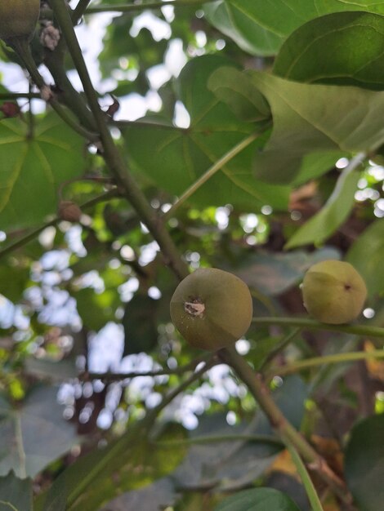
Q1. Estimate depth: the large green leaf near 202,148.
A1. Roughly 440 mm from the viewpoint.

